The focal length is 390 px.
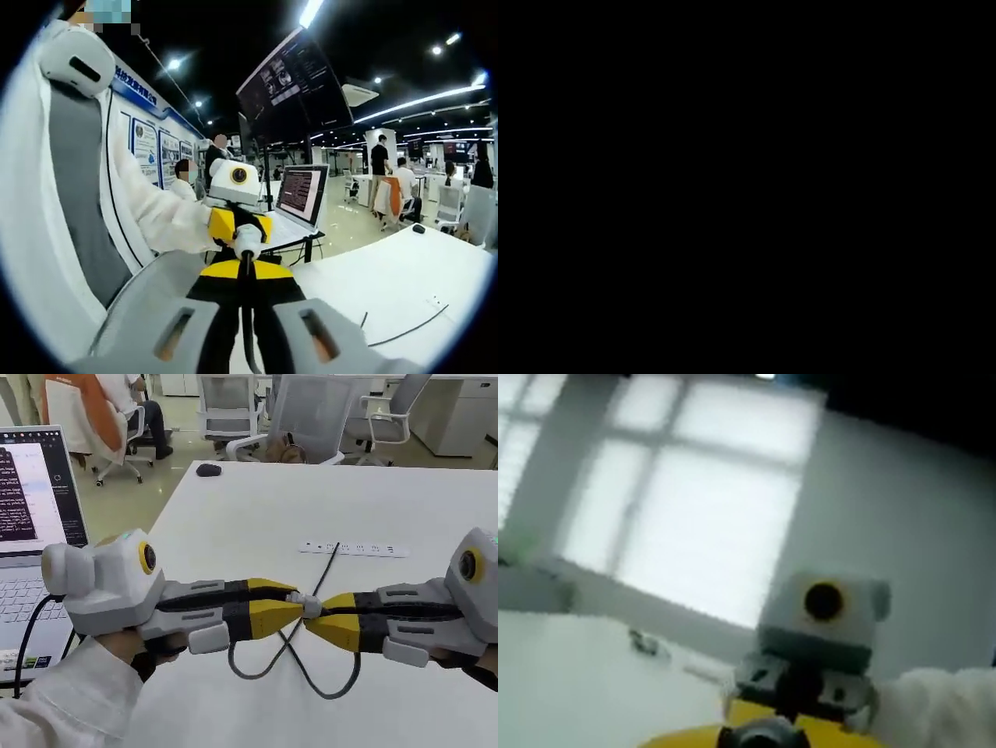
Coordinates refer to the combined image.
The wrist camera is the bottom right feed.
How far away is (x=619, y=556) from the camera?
2.668 m

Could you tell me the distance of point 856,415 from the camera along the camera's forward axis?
2601 mm

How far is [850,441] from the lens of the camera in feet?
8.493

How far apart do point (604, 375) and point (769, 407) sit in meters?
1.482

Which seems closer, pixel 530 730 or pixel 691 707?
pixel 530 730

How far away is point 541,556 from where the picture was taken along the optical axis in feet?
8.978

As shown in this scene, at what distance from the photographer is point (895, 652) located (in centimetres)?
236.1

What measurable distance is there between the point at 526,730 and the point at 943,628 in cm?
244.0

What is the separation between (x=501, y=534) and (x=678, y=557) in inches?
63.86

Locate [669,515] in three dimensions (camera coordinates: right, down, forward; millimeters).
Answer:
(-539, -312, 2666)

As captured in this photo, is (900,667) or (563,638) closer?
(563,638)

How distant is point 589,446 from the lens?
2.826 m

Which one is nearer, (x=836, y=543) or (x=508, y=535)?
(x=836, y=543)

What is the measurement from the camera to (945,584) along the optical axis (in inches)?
93.66

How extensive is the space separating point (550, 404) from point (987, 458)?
3.612m

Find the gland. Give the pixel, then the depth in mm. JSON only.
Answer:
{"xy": [760, 744], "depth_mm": 109}

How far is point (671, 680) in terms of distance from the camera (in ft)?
4.484

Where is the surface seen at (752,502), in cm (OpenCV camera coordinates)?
(3.6, -39.1, 261.2)
